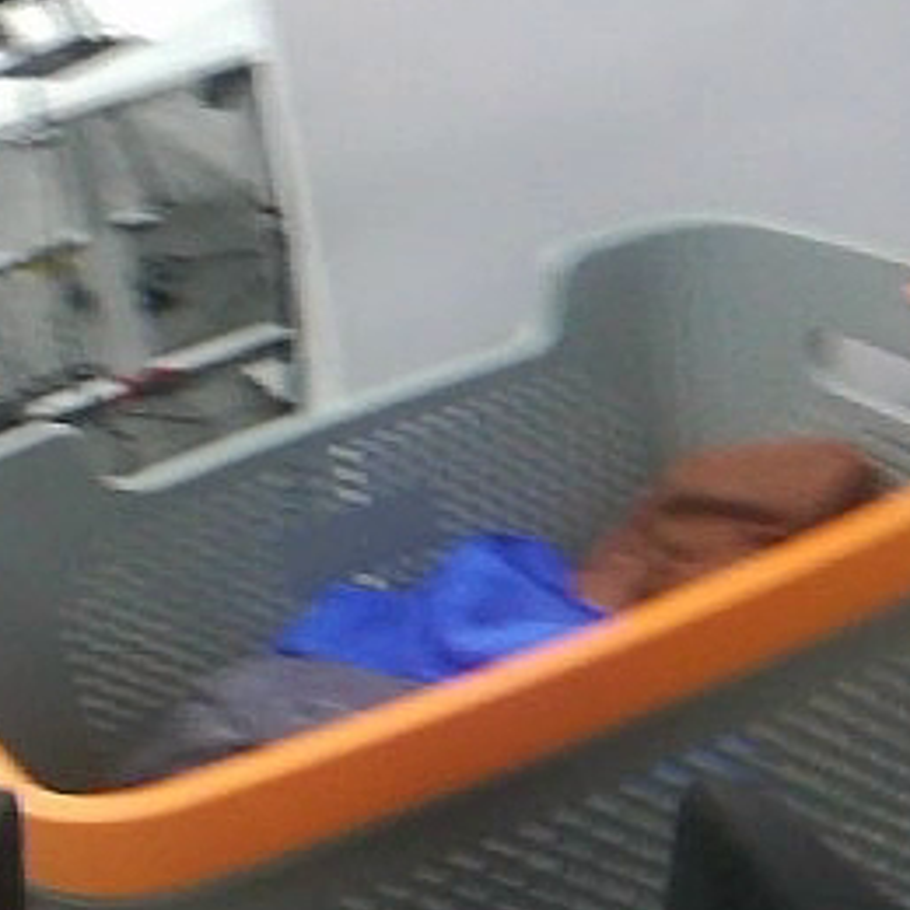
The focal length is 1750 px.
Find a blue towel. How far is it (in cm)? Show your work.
Location: (491, 600)
Edge pixels: (314, 657), (572, 569)
Size in the image = √((572 − 314)² + (657 − 569)²) = 273 px
Physical size ≈ 11.6 cm
Depth = focal length × physical size / size in the image = 1750 × 11.6 / 273 = 74.4 cm
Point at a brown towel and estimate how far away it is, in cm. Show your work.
Location: (733, 498)
Edge pixels: (580, 570), (853, 444)
Size in the image = √((853 − 580)² + (570 − 444)²) = 301 px
Physical size ≈ 12.6 cm
Depth = focal length × physical size / size in the image = 1750 × 12.6 / 301 = 73.3 cm
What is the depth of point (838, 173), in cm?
91.8
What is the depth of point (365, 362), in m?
0.870
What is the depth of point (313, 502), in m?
0.721
